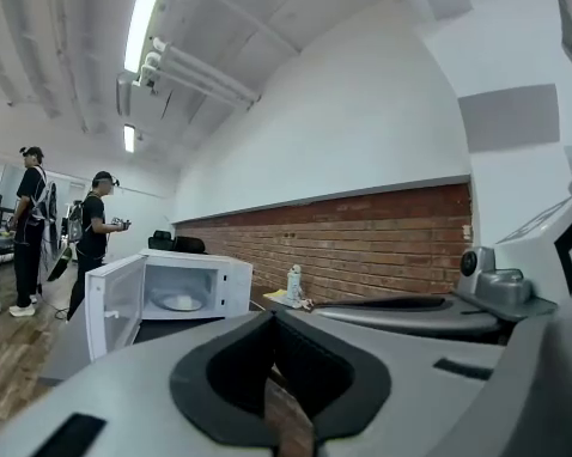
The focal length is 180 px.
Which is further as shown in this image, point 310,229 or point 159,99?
point 159,99

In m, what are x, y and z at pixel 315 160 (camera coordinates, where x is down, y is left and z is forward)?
(-0.438, -0.195, 1.131)

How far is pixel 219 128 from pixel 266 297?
2809mm

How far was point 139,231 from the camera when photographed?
3606 millimetres

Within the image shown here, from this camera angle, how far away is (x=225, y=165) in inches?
84.64

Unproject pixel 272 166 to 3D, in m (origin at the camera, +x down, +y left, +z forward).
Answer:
(-0.514, 0.110, 1.452)

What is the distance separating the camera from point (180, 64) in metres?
1.248

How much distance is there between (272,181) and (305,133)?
451 mm

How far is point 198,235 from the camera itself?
9.547ft

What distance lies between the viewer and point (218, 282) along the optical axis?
0.690 metres

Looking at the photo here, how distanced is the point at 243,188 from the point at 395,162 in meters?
1.344

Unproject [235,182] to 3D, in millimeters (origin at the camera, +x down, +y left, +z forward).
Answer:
(-506, 552, 1886)

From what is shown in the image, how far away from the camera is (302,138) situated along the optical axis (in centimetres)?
124.2

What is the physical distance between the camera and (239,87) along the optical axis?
5.410 ft

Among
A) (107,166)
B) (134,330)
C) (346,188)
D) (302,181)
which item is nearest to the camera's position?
(134,330)

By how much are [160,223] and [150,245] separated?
1.493m

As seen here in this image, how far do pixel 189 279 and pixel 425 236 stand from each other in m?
1.187

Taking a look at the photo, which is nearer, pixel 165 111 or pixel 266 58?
pixel 266 58

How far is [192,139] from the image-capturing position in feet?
10.509

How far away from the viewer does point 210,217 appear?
2369 millimetres

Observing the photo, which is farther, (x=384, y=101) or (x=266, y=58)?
(x=266, y=58)

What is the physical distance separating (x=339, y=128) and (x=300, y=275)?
99.9cm

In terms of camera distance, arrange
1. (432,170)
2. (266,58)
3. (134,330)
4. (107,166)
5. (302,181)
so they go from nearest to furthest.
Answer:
(134,330) → (432,170) → (302,181) → (266,58) → (107,166)
